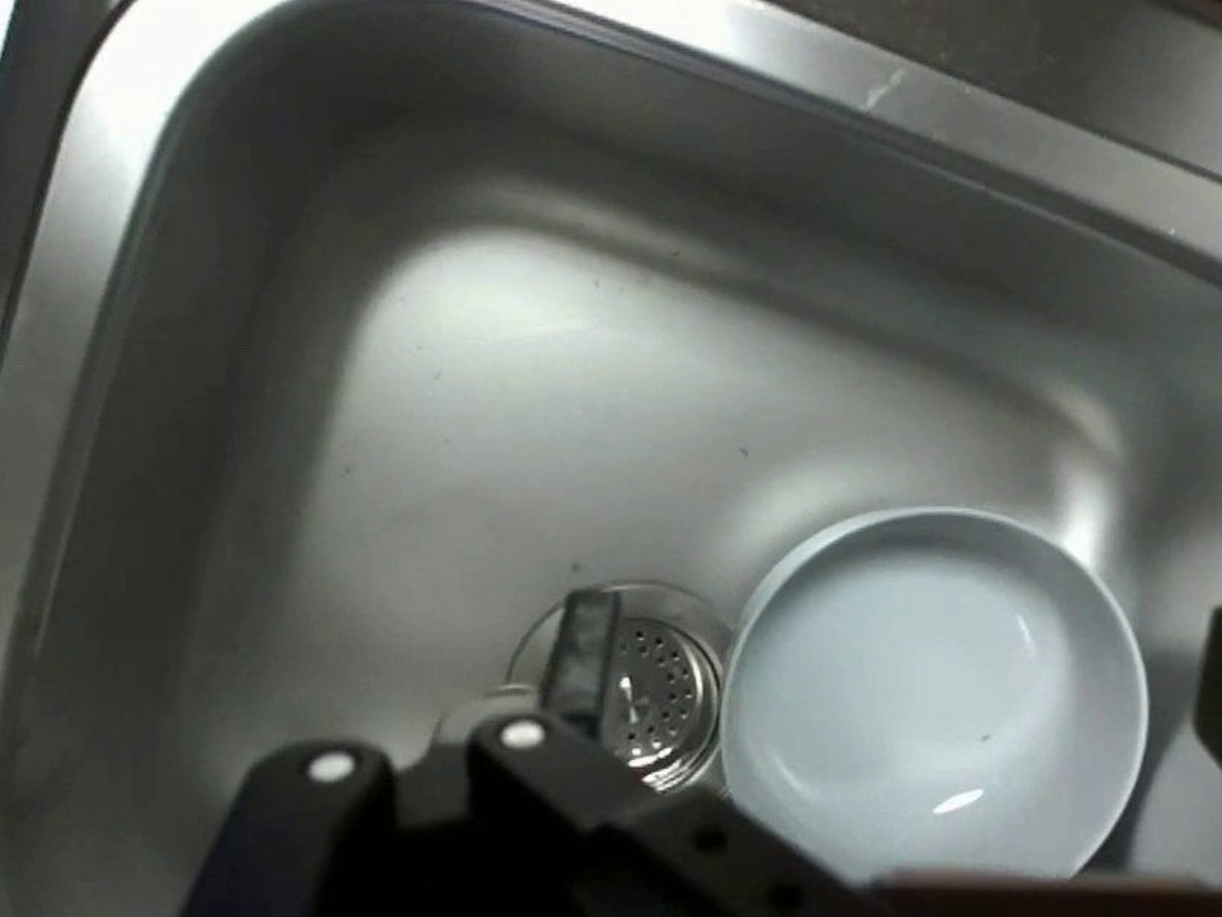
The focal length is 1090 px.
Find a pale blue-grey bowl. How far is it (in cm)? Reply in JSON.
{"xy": [930, 698], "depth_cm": 50.8}
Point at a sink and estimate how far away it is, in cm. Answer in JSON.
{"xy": [957, 125], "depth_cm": 33.3}
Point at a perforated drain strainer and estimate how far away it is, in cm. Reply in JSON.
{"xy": [661, 689], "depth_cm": 49.0}
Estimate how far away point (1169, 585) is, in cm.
48.0
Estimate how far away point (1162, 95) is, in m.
0.354
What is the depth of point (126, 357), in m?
0.317
